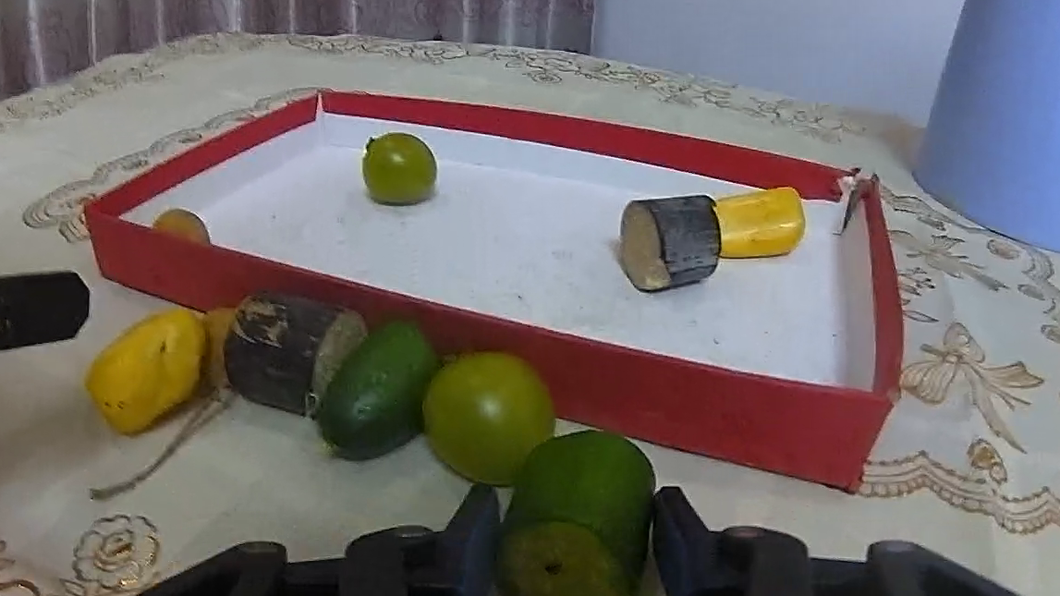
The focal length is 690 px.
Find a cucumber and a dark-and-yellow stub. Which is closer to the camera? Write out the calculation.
Cucumber: at (373, 390), depth ≈ 18.0 cm
Dark-and-yellow stub: at (711, 238), depth ≈ 26.5 cm
Depths: 18.0 < 26.5
Closer: cucumber
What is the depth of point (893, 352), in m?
0.20
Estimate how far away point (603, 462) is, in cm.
13.6
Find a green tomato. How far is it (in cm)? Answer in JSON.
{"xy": [489, 415], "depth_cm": 17.2}
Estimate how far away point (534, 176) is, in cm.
36.0
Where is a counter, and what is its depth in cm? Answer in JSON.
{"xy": [1013, 449], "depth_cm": 20.9}
